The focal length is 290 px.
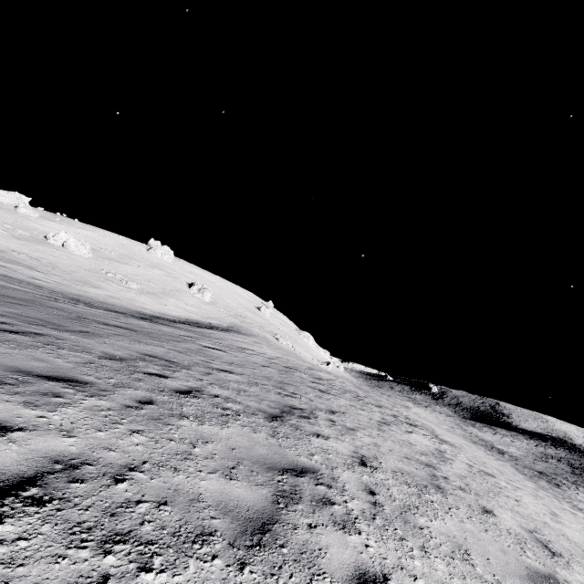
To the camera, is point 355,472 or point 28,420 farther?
point 355,472

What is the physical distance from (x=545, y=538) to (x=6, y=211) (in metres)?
81.4

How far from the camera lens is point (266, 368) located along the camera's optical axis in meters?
15.3

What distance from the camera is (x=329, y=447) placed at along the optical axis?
249 inches

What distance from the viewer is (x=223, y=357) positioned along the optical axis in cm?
1379

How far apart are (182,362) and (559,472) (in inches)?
2286

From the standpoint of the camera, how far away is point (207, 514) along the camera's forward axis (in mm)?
2822

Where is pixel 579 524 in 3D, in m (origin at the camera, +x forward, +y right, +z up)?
(11.40, 11.24, -9.07)

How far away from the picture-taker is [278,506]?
3455 mm

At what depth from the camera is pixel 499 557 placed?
458 cm

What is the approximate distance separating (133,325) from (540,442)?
276 ft

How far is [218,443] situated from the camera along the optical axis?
455cm

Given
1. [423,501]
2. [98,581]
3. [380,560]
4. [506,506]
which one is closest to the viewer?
[98,581]

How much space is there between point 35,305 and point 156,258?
68707mm

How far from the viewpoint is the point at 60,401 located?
4.05m

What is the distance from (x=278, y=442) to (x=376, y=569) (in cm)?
272

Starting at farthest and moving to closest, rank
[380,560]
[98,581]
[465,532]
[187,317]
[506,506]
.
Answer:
[187,317]
[506,506]
[465,532]
[380,560]
[98,581]

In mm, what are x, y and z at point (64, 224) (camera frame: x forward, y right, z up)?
(64875, -50582, 14901)

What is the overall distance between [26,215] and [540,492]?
85.2 metres

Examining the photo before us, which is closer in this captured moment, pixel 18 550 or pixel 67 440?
pixel 18 550

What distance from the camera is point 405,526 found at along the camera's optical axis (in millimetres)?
4242

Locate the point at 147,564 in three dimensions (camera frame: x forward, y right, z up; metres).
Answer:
(2.13, -1.06, -1.99)
